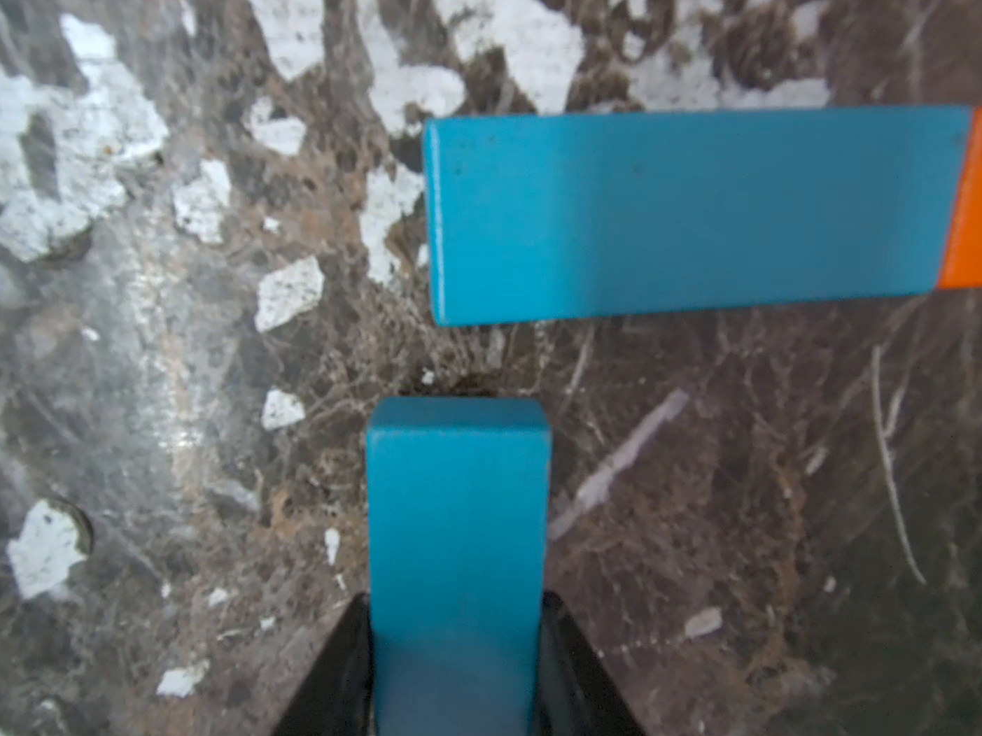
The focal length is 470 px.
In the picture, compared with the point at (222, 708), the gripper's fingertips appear higher.
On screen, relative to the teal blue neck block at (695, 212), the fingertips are lower.
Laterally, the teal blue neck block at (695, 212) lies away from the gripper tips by 4cm right.
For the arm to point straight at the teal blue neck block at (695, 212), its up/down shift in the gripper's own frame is 7cm up.
